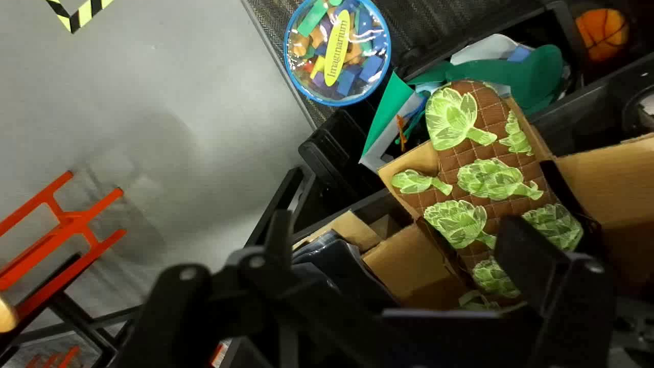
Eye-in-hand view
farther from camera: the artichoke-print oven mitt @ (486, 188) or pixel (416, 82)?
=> pixel (416, 82)
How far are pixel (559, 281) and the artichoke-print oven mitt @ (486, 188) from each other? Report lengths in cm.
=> about 40.5 centimetres
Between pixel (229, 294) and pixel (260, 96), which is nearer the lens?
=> pixel (229, 294)
